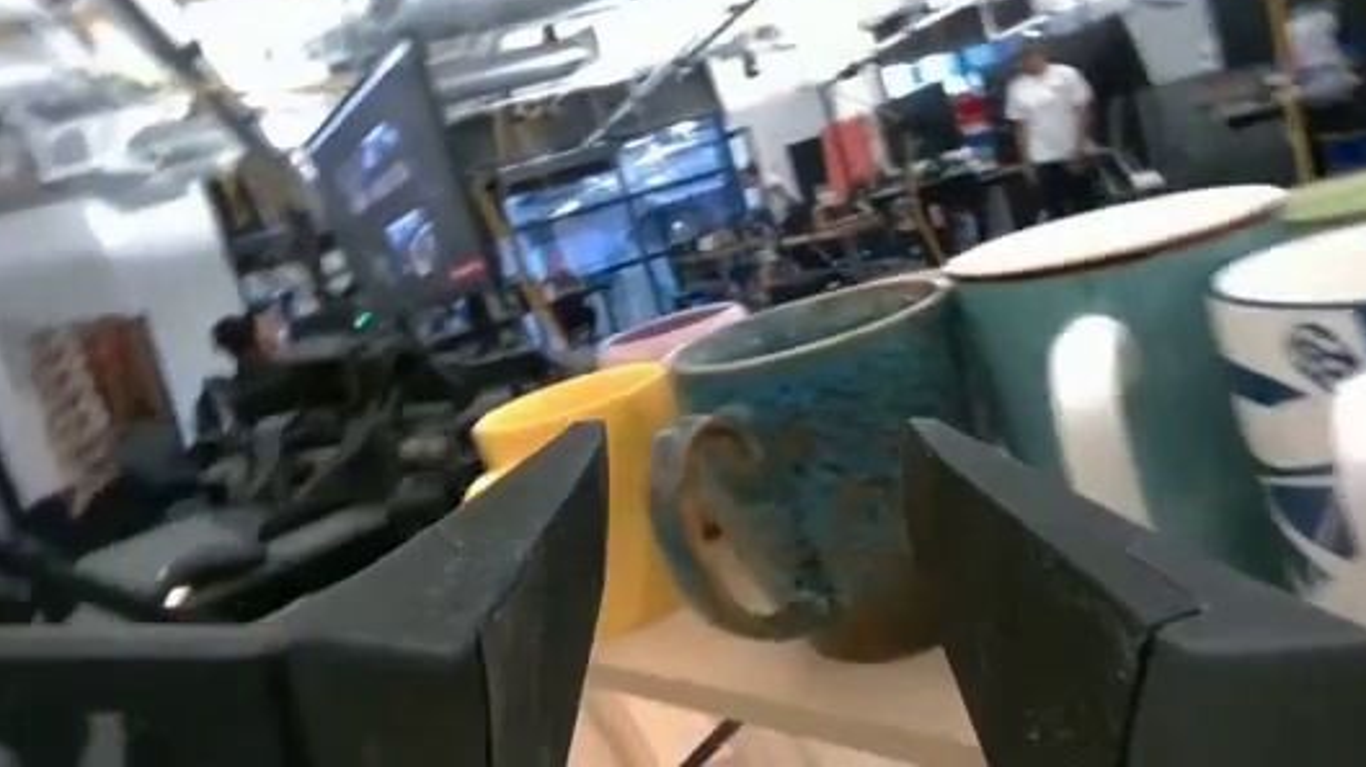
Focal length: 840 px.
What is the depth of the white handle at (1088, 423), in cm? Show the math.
True size ~ 1.6 cm
Edge pixels: (1054, 426), (1124, 420)
Size in pixels = sqrt((1124 - 1054)**2 + (426 - 420)**2) = 70 px
Depth = focal length * true size / size in pixels = 840 * 1.6 / 70 = 19.2 cm
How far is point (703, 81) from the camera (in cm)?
533.6
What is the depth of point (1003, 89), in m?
5.021
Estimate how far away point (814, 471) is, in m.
0.251
